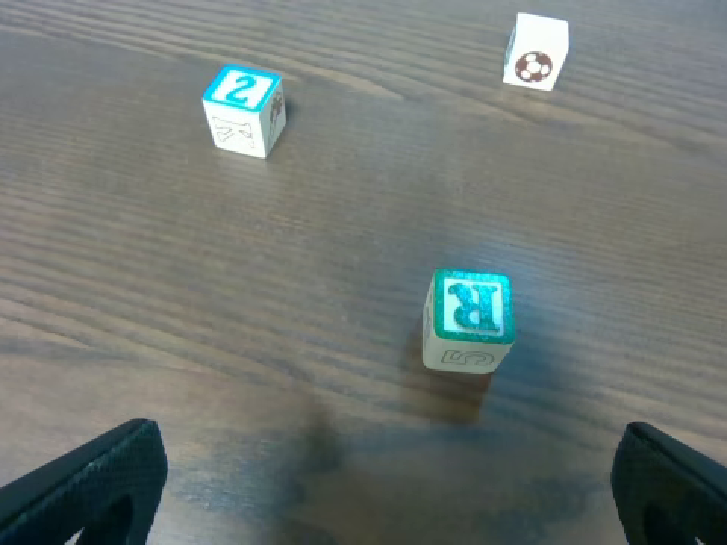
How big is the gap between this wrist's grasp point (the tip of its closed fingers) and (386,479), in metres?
0.09

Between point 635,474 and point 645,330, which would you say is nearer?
point 635,474

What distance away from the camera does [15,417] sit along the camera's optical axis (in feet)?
0.62

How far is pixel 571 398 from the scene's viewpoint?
7.74 inches

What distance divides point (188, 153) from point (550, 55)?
0.21 meters

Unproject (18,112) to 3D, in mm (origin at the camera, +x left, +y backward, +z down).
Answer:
(185, -271, -86)

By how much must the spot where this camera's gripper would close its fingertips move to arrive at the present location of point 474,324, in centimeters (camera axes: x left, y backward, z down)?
(-3.8, -8.3, -1.5)

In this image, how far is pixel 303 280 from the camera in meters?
0.22

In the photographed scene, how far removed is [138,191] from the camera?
0.805ft

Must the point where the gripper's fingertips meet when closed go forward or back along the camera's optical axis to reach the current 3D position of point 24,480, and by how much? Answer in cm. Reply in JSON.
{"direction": "back", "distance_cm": 2.5}

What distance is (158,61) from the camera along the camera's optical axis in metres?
0.30

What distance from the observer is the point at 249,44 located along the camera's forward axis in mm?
310

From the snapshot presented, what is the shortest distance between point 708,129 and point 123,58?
0.35m

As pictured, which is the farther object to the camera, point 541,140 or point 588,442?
point 541,140

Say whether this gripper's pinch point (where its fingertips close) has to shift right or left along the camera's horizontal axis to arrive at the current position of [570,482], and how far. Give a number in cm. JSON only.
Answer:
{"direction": "right", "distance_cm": 7.4}

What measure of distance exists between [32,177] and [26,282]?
0.202 feet

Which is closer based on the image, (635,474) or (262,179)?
(635,474)

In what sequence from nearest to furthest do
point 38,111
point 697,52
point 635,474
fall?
point 635,474, point 38,111, point 697,52

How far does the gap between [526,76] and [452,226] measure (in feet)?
0.40

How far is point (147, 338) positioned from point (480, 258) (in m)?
0.15

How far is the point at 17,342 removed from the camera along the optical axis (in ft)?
0.67

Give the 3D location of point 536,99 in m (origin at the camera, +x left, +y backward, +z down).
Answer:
(-0.105, -0.292, -0.105)

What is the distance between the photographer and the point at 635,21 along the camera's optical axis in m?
0.34

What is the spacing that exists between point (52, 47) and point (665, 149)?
1.206 ft

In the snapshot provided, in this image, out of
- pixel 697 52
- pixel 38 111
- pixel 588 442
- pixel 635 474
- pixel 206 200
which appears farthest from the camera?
pixel 697 52

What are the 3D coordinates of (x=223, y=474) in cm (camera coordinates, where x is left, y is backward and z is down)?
(5.0, -17.9, 7.3)

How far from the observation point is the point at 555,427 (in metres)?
0.19
